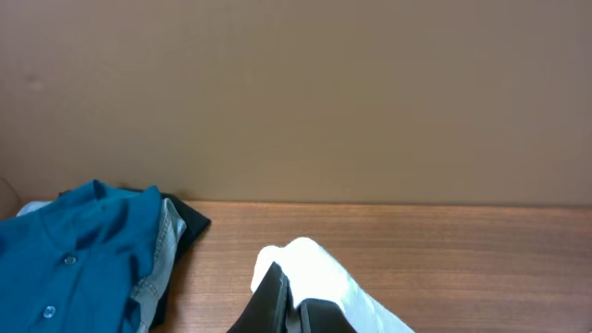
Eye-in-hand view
The distance between the lens and the spot at pixel (228, 277) is 460 millimetres.
In camera coordinates, the spot at pixel (400, 190) has a depth of 543 millimetres.
The depth of the spot at pixel (30, 206) is 463 millimetres.
The spot at pixel (536, 182) sits 517 millimetres from the camera.
The actual distance between the spot at pixel (30, 206) and the spot at pixel (536, 182) is close to 834 millimetres.
The spot at pixel (215, 123) has a depth from the camera of 461 millimetres.
The spot at pixel (333, 248) lies at roughly 496 millimetres from the camera.
The spot at pixel (485, 240) has a depth from the camera of 500 millimetres.
